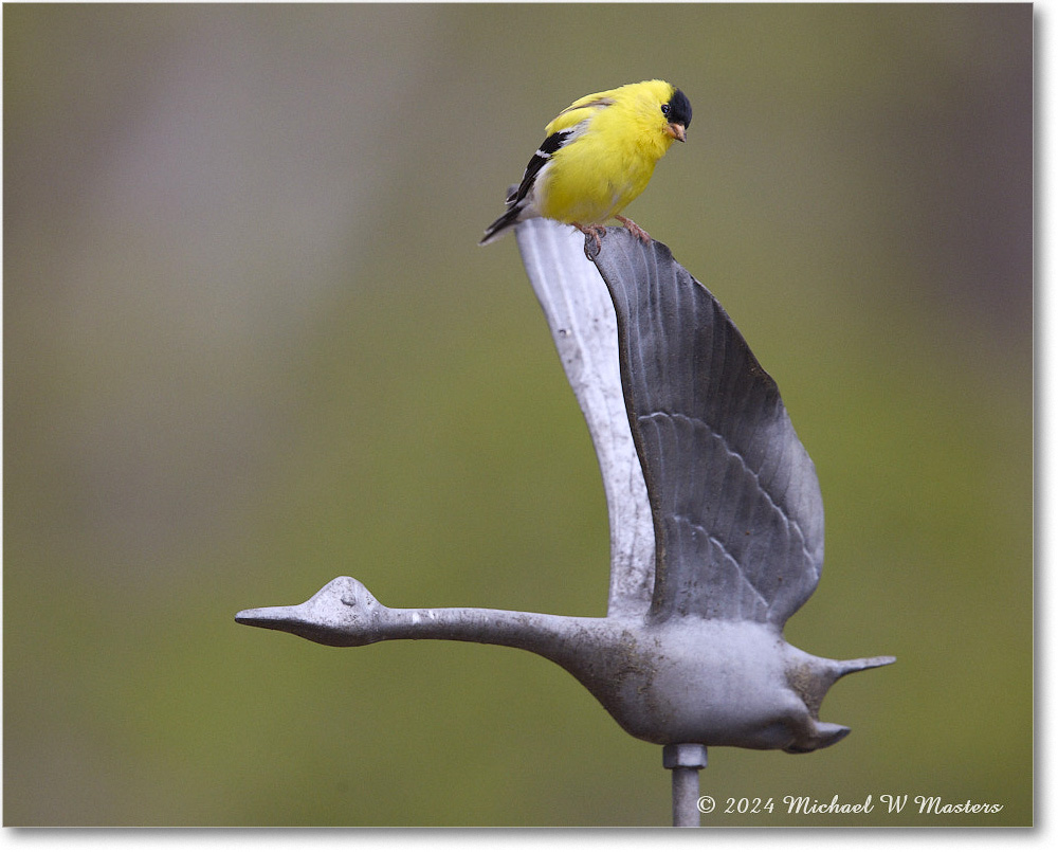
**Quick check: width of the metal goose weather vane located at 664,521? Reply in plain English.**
25.2 centimetres

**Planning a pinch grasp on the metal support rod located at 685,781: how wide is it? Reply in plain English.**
1.1 centimetres wide.

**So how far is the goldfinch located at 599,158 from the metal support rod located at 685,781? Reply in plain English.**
26.8 centimetres or so.

